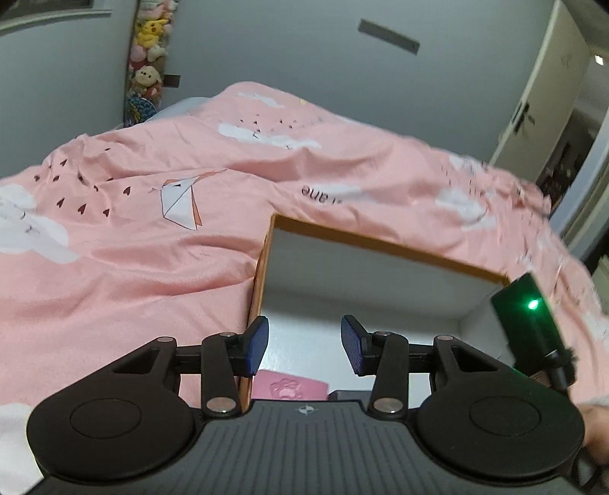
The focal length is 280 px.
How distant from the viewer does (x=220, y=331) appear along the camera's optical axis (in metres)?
0.224

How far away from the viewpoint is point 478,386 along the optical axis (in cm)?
6.0

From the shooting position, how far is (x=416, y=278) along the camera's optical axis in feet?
0.974

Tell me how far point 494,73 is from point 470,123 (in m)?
0.466

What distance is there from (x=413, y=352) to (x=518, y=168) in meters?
2.385

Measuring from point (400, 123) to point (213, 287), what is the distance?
1.926m

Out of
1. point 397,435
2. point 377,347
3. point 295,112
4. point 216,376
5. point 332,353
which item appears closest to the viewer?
point 397,435

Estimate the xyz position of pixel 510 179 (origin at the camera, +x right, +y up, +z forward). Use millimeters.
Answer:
(862, 317, 939)

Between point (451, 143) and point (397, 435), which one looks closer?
point (397, 435)

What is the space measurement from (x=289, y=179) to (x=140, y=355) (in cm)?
44.5

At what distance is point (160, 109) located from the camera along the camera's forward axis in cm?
168.0

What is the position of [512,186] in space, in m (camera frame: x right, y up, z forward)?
(0.846, 0.281, 0.910)

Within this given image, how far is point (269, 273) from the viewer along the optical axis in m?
0.298

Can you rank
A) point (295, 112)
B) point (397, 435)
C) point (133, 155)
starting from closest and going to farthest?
point (397, 435), point (133, 155), point (295, 112)

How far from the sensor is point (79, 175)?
12.11 inches

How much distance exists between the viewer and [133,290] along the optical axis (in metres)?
0.222

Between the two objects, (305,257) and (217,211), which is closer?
(305,257)

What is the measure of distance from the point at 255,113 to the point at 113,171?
1.644ft

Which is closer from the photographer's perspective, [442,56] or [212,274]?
[212,274]

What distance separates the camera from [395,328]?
0.340 metres

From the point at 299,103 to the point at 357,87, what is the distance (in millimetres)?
941

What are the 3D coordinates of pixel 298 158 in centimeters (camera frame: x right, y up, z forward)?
(-1.2, 17.5, 49.7)

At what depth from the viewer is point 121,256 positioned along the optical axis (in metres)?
0.251
